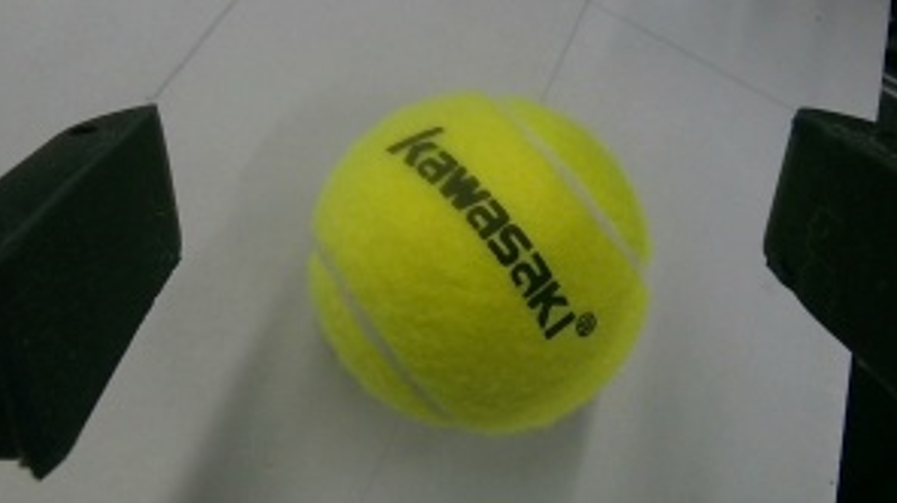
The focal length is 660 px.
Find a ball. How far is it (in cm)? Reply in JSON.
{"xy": [477, 259], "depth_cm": 10.1}
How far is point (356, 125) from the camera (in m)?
0.18
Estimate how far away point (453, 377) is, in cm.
10.6
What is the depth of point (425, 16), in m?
0.20
